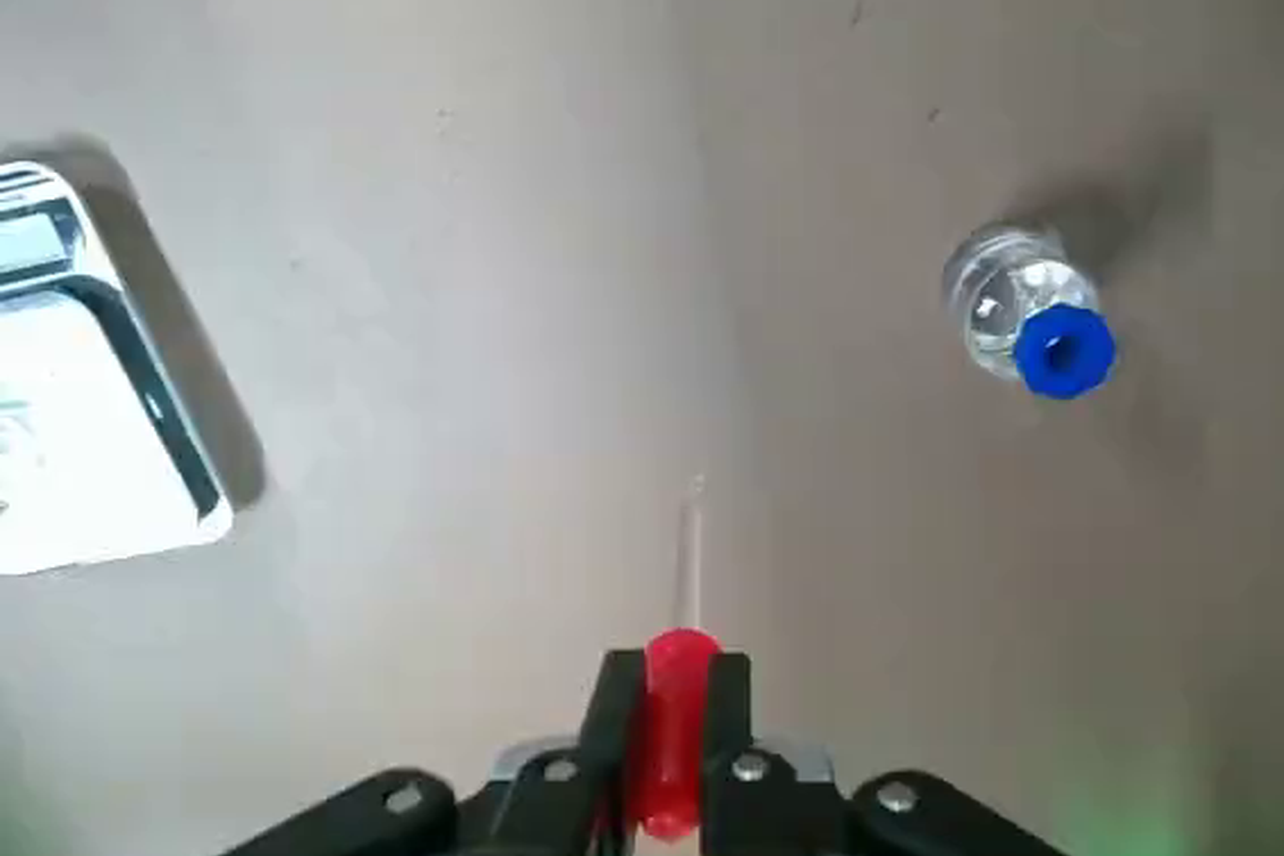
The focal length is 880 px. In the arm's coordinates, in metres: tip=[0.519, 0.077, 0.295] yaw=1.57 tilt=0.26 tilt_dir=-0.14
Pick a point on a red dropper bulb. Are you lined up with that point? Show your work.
Red dropper bulb: at (677, 655)
Spot straight below the gripper: (680, 693)
Error right in the picture ≈ 0.000 m
Error up in the picture ≈ 0.012 m
Picture right, in the arm's axes = (cos(yaw), sin(yaw)) = (cos(1.57), sin(1.57)) = (0.001, 1.000)
Picture up, in the arm's axes = (-sin(yaw), cos(yaw)) = (-1.000, 0.001)
Move = error right × picture right + error up × picture up = 0.000 × (0.001, 1.000) + 0.012 × (-1.000, 0.001) = (-0.012, 0.000) m
Target = tip + move = (0.519, 0.077) + (-0.012, 0.000) = (0.507, 0.077) m
Length of the move = √((-0.012)² + 0.000²) = 0.012 m
Lined up (within 0.02 m)? 0.012 < 0.02, so yes
